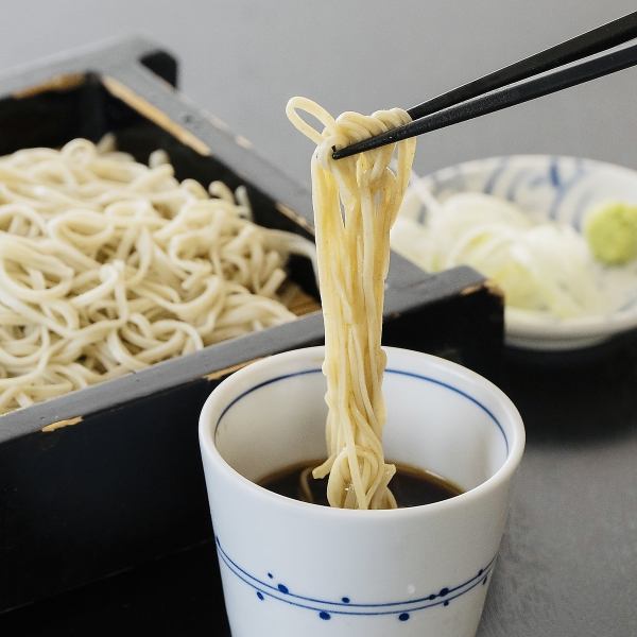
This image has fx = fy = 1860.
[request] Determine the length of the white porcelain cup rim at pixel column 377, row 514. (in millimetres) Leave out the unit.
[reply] 82
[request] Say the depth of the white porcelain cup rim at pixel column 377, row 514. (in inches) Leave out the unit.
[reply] 17.6
